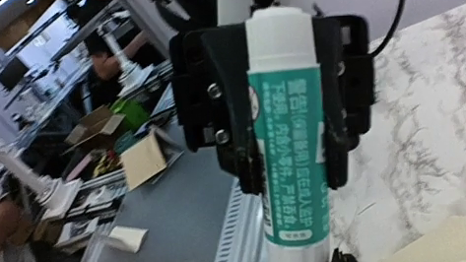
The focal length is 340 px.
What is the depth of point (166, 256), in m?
0.580
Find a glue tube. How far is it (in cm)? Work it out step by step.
Position in the image: (285, 75)
Endpoints: (258, 146), (322, 141)
Size in pixels = √((322 - 258)² + (146 - 141)²) = 64 px
Actual size ≈ 1.7 cm
Distance from the camera = focal length × actual size / size in pixels = 340 × 1.7 / 64 = 9.0 cm
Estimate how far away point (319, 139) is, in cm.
8.6
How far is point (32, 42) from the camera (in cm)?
340.6
